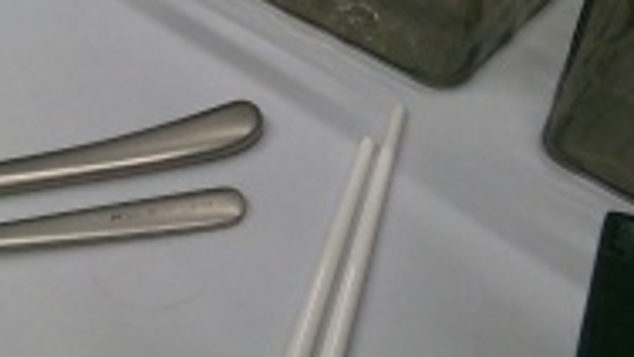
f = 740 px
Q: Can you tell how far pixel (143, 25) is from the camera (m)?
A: Roughly 0.261 m.
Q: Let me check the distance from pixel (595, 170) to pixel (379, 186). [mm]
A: About 55 mm.
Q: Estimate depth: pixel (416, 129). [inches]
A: About 8.9 in from the camera.
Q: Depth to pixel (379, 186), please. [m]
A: 0.214 m, roughly.
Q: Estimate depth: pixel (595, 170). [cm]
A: Close to 21.2 cm.
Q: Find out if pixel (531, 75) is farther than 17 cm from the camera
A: Yes.
